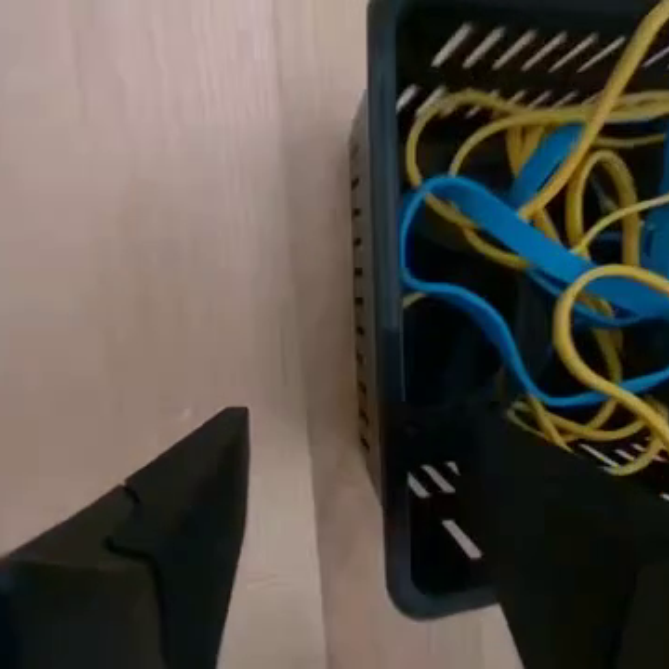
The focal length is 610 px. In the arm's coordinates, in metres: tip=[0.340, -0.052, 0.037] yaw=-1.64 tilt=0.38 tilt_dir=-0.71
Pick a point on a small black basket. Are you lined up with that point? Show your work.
Small black basket: pixel (376, 279)
Going straight down, the gripper lands at: (362, 433)
Gap right in the image ≈ -0.001 m
Gap up in the image ≈ 0.028 m
Image right, in the arm's axes = (cos(yaw), sin(yaw)) = (cos(-1.64), sin(-1.64)) = (-0.069, -0.998)
Image up, in the arm's axes = (-sin(yaw), cos(yaw)) = (0.998, -0.069)
Move = gap right · image right + gap up · image up = -0.001 · (-0.069, -0.998) + 0.028 · (0.998, -0.069) = (0.028, -0.001) m
Goal = tip + move = (0.340, -0.052) + (0.028, -0.001) = (0.368, -0.053) m
Length of the move = √(0.028² + (-0.001)²) = 0.028 m
Lined up (within 0.02 m)? 0.028 ≥ 0.02, so no
